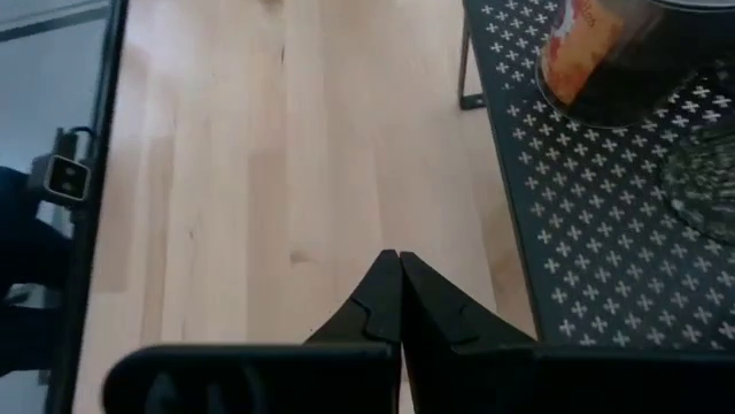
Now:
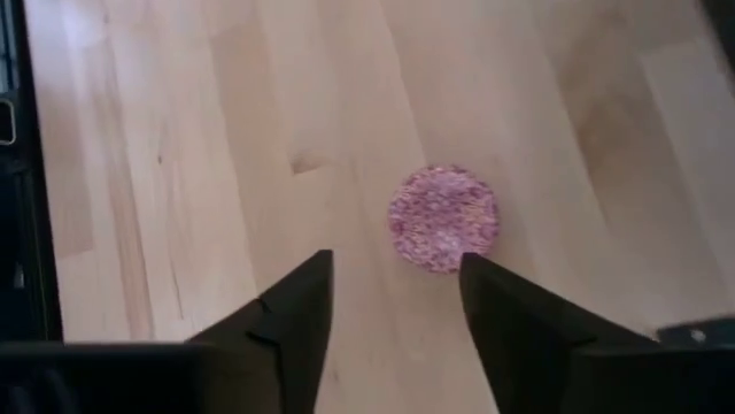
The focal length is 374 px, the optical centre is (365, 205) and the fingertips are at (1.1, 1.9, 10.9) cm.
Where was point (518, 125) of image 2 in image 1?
[454, 262]
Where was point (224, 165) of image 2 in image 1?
[240, 247]
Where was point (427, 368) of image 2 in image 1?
out of view
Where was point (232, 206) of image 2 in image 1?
[240, 278]
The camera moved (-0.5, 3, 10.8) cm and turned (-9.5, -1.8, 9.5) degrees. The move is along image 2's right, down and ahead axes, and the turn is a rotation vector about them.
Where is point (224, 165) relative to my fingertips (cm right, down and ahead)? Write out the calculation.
Same point in image 1: (240, 247)
Lens distortion: small
Without the rotation = (240, 247) rotated by (9.5, 1.8, -9.5) degrees = (257, 204)
Shift in y = 204 - 165 = 39 px
Pixels from centre = 204 - 205 = -1 px
Depth = (focal length * move down - pixels from centre * move ahead) / shift = (374 * 3 - (-1) * 10.8) / 39 = (1122 - (-10.8)) / 39 = 1132.8 / 39 = 29.0 cm
Right of the camera = (x - centre x) * depth / focal length = (224 - 365) * 29.0 / 374 = -10.9 cm
Down from the camera = (y - centre y) * depth / focal length = (165 - 205) * 29.0 / 374 = -3.1 cm
From the fingertips = (right, down, depth) - fingertips = (-10.9, -3.1, 29.0) - (1.1, 1.9, 10.9) = (-12.0, -5.0, 18.1) cm
Between the fingers? no
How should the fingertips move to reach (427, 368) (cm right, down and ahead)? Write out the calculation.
Same point in image 1: out of view, so can't triangulate
Estimated depth: about 24.0 cm
Right of the camera = (x - centre x) * depth / focal length = (427 - 365) * 24.0 / 374 = 4.0 cm
Down from the camera = (y - centre y) * depth / focal length = (368 - 205) * 24.0 / 374 = 10.5 cm
From the fingertips = (right, down, depth) - fingertips = (4.0, 10.5, 24.0) - (1.1, 1.9, 10.9) = (2.9, 8.6, 13.1) cm
Between the fingers? no
